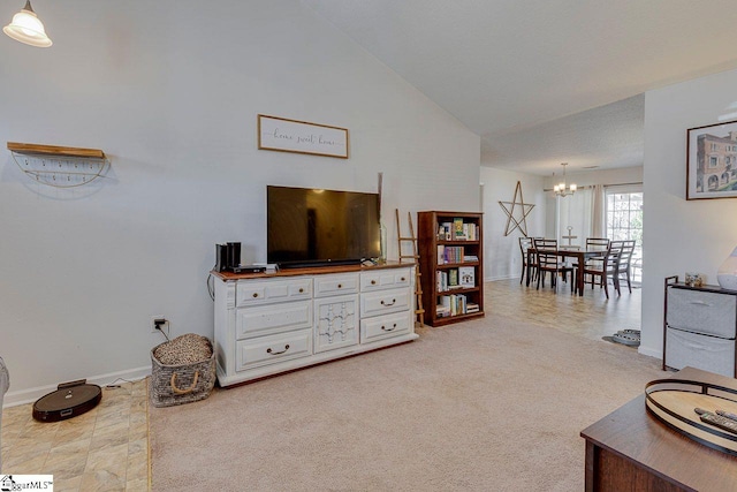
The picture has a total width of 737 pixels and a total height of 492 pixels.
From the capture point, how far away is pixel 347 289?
115 inches

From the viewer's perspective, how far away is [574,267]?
599 cm

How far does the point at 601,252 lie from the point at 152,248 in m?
6.42

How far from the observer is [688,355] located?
2.57 metres

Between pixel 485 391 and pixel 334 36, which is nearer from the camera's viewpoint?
pixel 485 391

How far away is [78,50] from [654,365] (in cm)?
487

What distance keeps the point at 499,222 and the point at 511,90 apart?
428cm

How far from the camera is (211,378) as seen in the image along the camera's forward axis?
7.57 feet

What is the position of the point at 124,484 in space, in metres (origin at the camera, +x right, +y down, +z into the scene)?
(-1.07, 1.05, 1.52)

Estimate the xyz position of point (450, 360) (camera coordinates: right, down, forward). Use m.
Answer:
(0.69, 0.95, 2.89)

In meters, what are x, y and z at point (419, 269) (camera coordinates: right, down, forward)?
(0.59, 0.27, 4.02)

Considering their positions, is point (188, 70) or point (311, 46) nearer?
point (188, 70)

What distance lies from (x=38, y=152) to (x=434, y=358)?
3.17 m

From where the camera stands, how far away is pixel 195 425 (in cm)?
196

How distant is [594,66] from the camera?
9.37ft

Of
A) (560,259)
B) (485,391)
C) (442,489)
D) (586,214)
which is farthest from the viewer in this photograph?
(586,214)

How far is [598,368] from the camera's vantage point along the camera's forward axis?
2.71 meters

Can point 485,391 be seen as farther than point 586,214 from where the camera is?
No

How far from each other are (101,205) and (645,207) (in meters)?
4.35

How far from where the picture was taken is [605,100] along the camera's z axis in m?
3.29

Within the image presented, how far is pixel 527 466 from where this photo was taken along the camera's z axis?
160 centimetres

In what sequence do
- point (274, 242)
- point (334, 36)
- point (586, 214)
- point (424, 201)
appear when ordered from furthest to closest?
point (586, 214), point (424, 201), point (334, 36), point (274, 242)

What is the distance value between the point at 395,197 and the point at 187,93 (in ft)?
7.17
